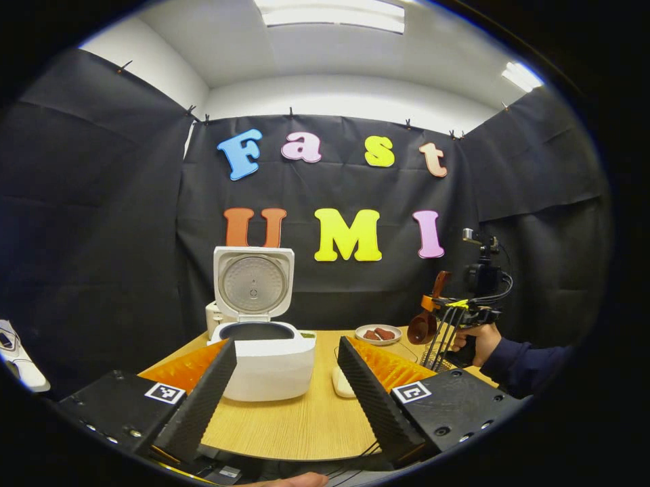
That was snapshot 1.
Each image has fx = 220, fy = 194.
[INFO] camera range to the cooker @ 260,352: 327 millimeters
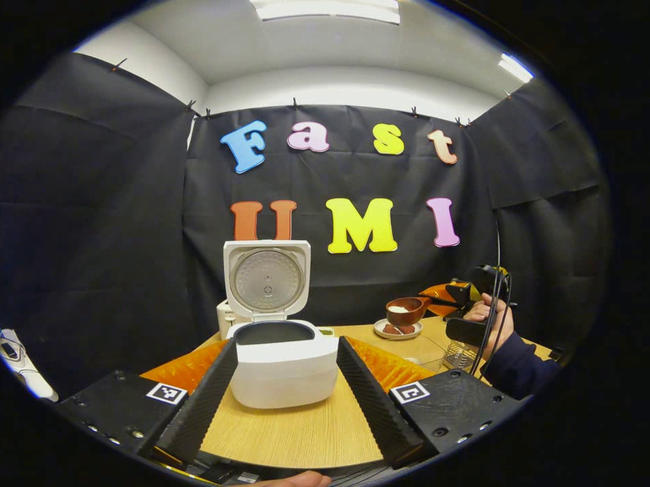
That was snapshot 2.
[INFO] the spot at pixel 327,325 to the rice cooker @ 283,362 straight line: 694 millimeters
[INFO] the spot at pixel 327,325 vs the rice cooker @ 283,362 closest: the rice cooker @ 283,362
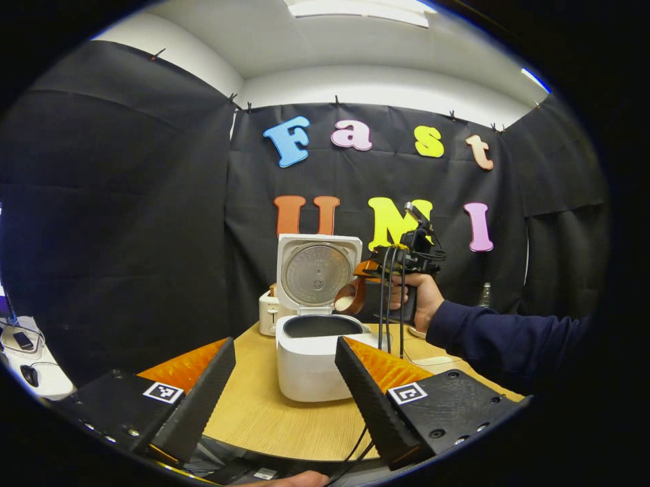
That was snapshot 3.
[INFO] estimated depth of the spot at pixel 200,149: 794 millimeters
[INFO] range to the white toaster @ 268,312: 686 millimeters
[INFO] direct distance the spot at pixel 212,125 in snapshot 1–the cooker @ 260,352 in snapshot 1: 1372 millimeters
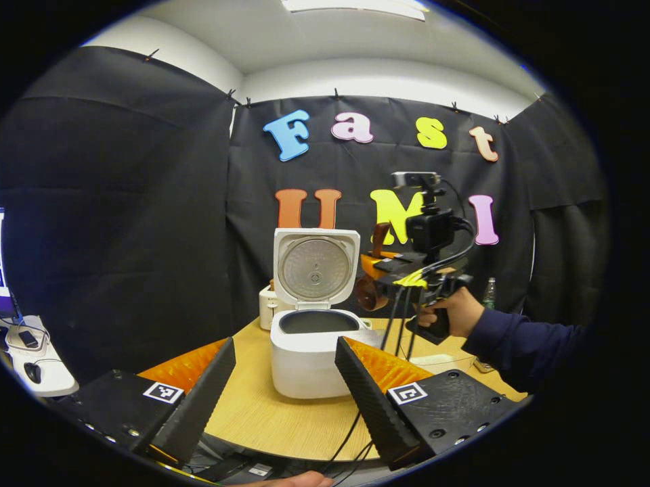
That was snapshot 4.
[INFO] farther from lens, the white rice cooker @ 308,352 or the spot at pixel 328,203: the spot at pixel 328,203
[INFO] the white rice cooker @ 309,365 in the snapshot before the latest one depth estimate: 307 millimeters
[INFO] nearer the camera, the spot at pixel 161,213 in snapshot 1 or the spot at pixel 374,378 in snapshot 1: the spot at pixel 374,378 in snapshot 1
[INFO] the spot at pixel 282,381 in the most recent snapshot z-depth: 323 millimeters
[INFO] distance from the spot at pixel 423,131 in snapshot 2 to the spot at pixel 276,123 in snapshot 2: 864 millimeters
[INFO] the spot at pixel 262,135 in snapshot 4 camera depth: 1014 millimeters
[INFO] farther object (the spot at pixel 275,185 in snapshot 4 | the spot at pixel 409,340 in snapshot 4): the spot at pixel 275,185 in snapshot 4
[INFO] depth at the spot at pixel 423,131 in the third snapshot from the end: 1034 millimeters
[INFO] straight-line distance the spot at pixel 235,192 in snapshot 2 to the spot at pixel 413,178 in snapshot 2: 901 millimeters
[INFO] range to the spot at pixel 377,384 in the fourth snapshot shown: 82 millimeters
